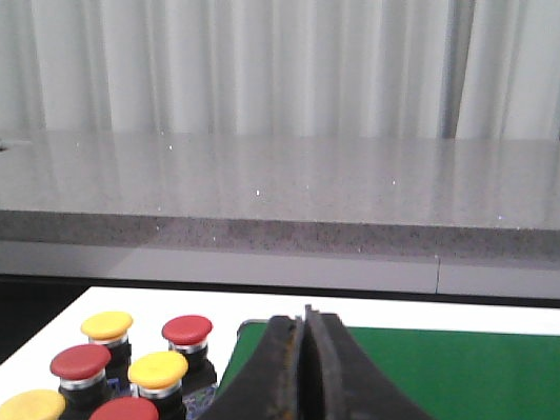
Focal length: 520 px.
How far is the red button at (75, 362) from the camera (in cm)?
34.0
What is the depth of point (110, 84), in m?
1.12
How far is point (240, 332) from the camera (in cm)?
40.5
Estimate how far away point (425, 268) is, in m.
0.59
